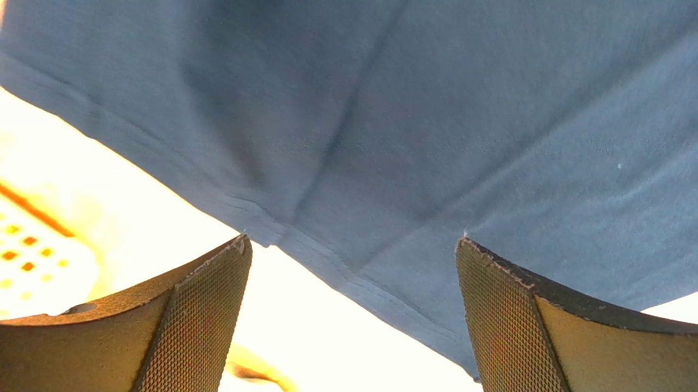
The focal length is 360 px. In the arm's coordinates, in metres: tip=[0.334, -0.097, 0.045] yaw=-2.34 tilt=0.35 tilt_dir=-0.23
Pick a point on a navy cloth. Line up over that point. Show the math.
Navy cloth: at (367, 126)
Spot straight below the gripper: (365, 199)
Offset right in the image ≈ -0.001 m
Offset up in the image ≈ 0.040 m
Image right, in the arm's axes = (cos(yaw), sin(yaw)) = (cos(-2.34), sin(-2.34)) = (-0.696, -0.718)
Image up, in the arm's axes = (-sin(yaw), cos(yaw)) = (0.718, -0.696)
Move = offset right · image right + offset up · image up = -0.001 · (-0.696, -0.718) + 0.040 · (0.718, -0.696) = (0.029, -0.027) m
Target = tip + move = (0.334, -0.097) + (0.029, -0.027) = (0.363, -0.124) m
Distance to move = √(0.029² + (-0.027)²) = 0.040 m
Already lined up (within 0.02 m)? 0.040 ≥ 0.02, so no
